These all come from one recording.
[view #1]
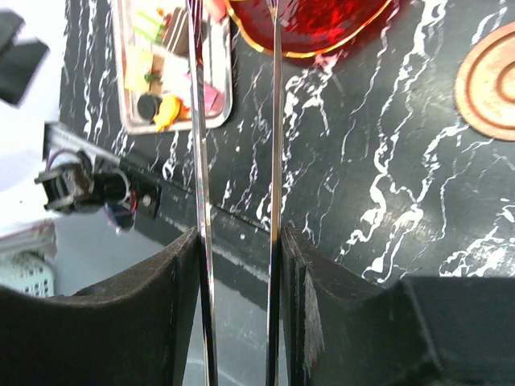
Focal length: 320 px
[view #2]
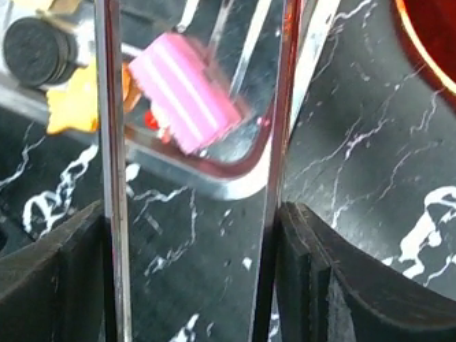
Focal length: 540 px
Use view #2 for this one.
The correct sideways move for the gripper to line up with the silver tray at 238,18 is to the right.
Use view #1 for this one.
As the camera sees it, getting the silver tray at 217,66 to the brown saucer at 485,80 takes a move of 28.2 centimeters right, 8.3 centimeters down and 17.1 centimeters back.
